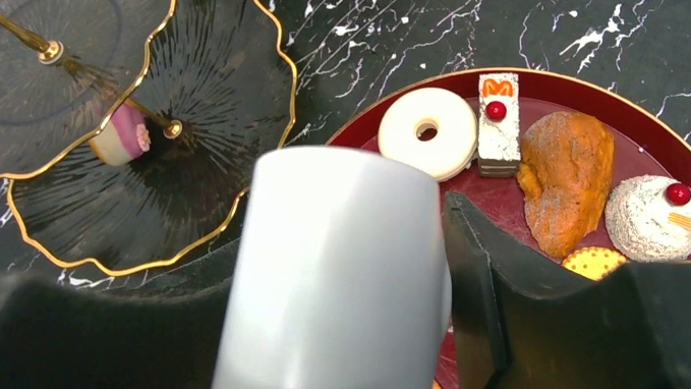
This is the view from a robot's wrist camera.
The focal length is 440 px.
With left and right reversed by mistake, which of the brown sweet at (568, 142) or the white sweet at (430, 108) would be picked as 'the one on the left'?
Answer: The brown sweet.
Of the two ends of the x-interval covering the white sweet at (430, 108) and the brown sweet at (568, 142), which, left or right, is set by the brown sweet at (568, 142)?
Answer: Right.
